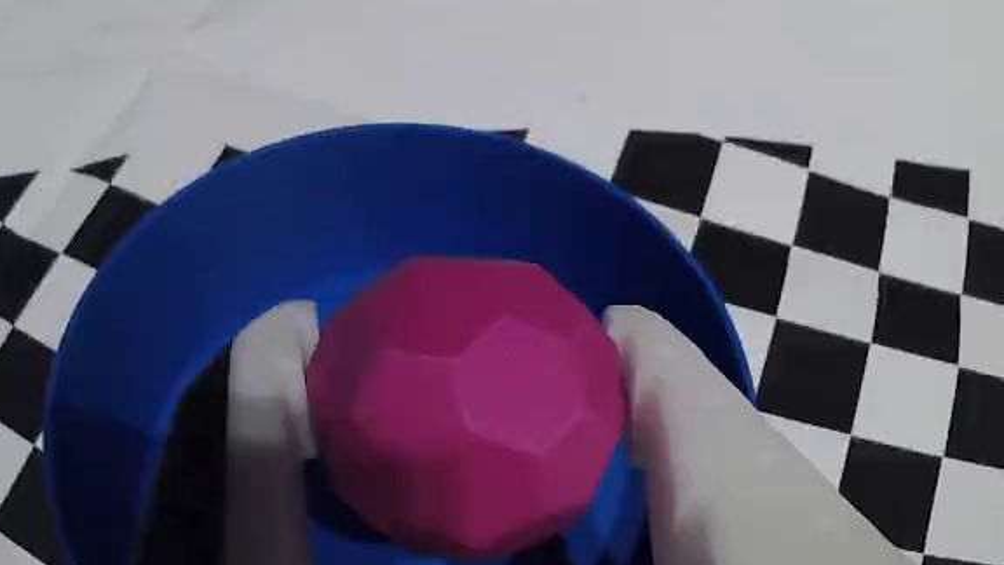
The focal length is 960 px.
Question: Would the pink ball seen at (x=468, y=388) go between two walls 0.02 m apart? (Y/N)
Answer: N.

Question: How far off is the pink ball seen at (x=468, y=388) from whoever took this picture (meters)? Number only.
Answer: 0.095

